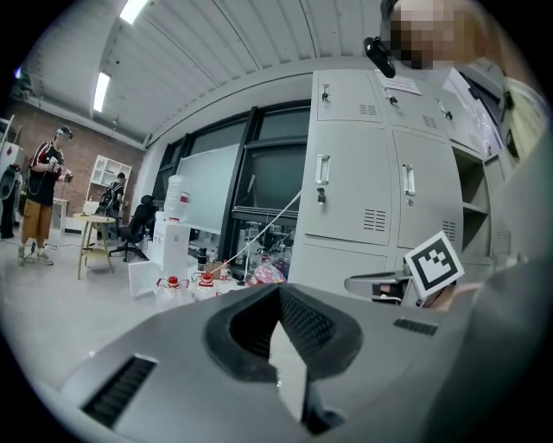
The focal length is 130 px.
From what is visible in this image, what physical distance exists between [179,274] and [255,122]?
213.1cm

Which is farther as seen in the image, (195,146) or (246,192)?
(195,146)

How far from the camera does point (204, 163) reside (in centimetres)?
189.0

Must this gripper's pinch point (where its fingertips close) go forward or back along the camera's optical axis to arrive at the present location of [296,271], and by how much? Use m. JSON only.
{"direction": "forward", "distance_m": 0.294}

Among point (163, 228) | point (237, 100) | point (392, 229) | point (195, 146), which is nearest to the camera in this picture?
point (392, 229)

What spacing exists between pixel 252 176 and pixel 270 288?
63.03 inches

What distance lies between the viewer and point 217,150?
182.4 centimetres

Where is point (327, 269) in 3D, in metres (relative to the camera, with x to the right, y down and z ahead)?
(0.152, 0.154, 0.367)

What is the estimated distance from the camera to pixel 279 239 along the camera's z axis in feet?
4.94

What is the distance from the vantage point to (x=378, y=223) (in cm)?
33.4

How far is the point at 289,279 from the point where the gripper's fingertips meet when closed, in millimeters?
335

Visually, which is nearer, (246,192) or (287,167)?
(287,167)

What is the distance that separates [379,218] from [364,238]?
0.257 ft

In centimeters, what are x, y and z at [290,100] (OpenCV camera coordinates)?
(17.3, -159.4, 139.5)

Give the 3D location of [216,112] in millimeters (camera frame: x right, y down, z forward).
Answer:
(-1038, -1794, 1719)

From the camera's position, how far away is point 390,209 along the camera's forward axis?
1.066 feet

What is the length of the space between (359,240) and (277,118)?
1.96 meters

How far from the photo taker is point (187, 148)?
7.439ft

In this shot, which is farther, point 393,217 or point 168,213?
point 168,213

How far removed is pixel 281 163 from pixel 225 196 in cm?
80.4

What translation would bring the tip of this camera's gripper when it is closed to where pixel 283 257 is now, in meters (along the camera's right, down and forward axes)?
(0.061, 0.396, 1.376)

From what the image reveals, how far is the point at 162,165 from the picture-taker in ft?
8.07

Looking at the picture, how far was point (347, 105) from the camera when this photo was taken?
15.89 inches

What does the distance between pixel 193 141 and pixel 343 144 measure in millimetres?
3138

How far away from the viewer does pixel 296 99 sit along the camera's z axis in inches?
53.36

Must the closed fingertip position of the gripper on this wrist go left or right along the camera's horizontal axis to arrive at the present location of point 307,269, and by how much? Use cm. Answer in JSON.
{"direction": "right", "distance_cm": 8.4}

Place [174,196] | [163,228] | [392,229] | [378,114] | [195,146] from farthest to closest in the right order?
[195,146], [174,196], [163,228], [378,114], [392,229]
